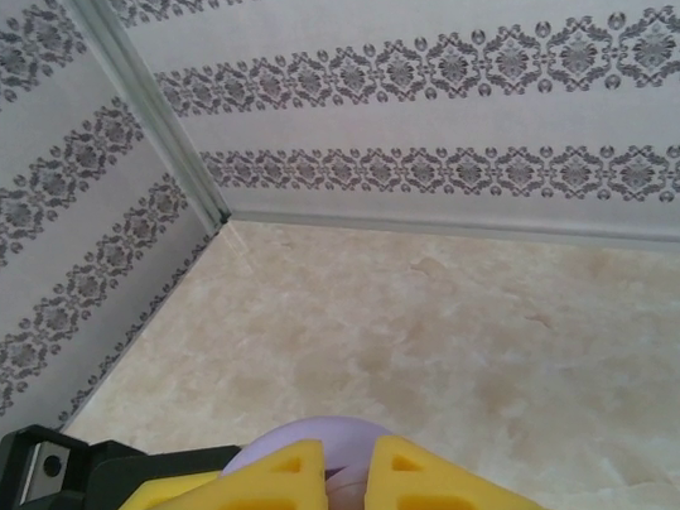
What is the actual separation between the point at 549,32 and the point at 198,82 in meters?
0.46

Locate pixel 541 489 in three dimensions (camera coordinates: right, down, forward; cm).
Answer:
(16.6, 19.2, 39.4)

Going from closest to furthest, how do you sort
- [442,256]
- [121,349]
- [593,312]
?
[593,312] → [442,256] → [121,349]

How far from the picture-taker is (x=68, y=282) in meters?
0.67

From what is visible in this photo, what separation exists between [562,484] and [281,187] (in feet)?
1.83

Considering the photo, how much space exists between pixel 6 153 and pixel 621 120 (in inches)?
26.88

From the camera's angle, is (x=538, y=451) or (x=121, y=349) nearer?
(x=538, y=451)

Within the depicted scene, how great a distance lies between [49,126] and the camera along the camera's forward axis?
0.64 metres

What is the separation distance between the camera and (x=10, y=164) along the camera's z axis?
1.972ft

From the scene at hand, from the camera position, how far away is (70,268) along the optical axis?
0.68 meters

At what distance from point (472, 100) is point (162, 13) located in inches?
15.88

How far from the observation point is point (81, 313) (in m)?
0.69

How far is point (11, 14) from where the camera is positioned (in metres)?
0.59

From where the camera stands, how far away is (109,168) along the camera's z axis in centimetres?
71.4

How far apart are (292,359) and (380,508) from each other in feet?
1.72

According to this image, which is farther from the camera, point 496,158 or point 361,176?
point 361,176

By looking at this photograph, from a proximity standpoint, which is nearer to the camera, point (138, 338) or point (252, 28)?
point (252, 28)

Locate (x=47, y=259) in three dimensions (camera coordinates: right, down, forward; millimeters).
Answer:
(-382, 6, 647)

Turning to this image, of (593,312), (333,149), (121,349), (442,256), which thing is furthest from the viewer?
(121,349)

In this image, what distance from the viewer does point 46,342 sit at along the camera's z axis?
652 mm

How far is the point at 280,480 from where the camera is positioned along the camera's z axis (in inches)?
2.88

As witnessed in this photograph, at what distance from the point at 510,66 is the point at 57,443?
19.61 inches

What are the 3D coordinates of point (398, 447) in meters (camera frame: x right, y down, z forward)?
(0.010, 0.033, 0.084)
